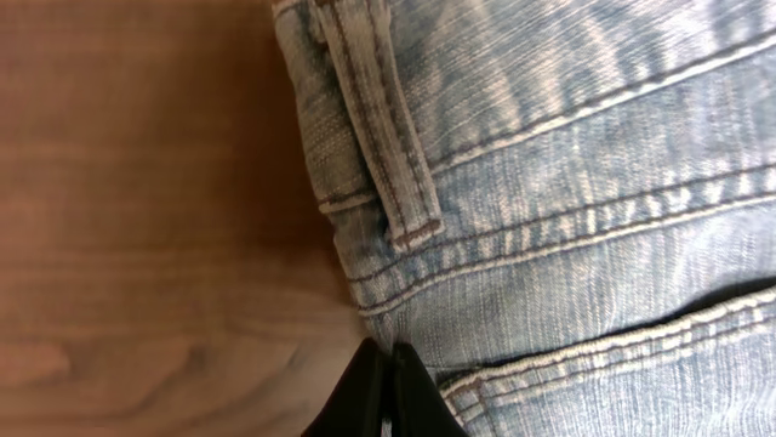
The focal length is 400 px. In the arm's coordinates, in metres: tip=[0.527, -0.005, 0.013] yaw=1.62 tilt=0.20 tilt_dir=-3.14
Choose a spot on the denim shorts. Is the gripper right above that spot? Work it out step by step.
Denim shorts: at (540, 132)
Going straight down, the gripper lands at: (385, 328)
Gap right in the image ≈ 0.038 m
Gap up in the image ≈ 0.053 m
Image right, in the arm's axes = (cos(yaw), sin(yaw)) = (cos(1.62), sin(1.62)) = (-0.049, 0.999)
Image up, in the arm's axes = (-sin(yaw), cos(yaw)) = (-0.999, -0.049)
Move = gap right · image right + gap up · image up = 0.038 · (-0.049, 0.999) + 0.053 · (-0.999, -0.049) = (-0.055, 0.035) m
Target = tip + move = (0.527, -0.005) + (-0.055, 0.035) = (0.472, 0.030) m
Distance to move = √((-0.055)² + 0.035²) = 0.065 m
Lined up (within 0.02 m)? 0.065 ≥ 0.02, so no
